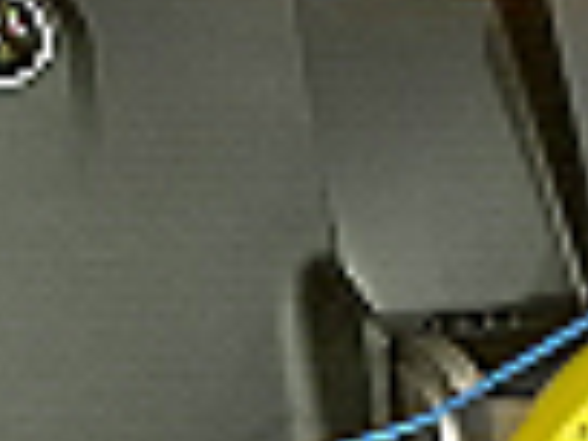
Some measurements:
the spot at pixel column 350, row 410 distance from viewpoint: 413 mm
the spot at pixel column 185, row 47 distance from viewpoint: 455 mm
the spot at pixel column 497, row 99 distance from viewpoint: 556 mm
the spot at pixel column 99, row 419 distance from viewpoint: 394 mm
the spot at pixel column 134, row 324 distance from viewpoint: 413 mm
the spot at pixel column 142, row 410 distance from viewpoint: 399 mm
